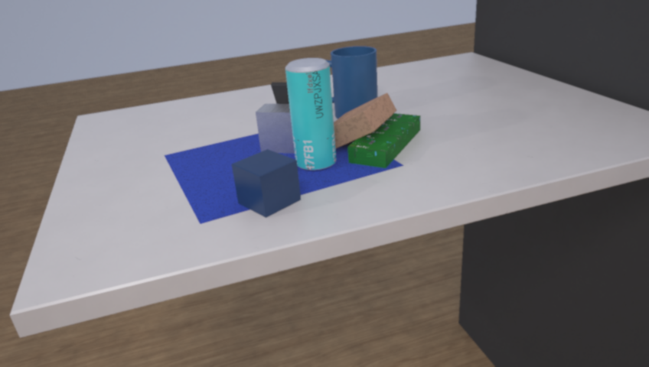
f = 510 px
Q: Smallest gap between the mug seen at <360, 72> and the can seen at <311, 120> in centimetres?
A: 13.4 centimetres
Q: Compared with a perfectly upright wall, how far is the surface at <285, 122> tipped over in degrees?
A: 0 degrees
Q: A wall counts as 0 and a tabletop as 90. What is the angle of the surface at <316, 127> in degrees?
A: 0 degrees
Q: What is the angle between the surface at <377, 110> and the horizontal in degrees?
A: 61 degrees
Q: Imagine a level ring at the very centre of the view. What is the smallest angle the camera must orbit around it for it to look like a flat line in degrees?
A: 27 degrees
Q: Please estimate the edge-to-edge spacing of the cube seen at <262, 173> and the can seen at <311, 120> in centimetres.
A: 5.3 centimetres
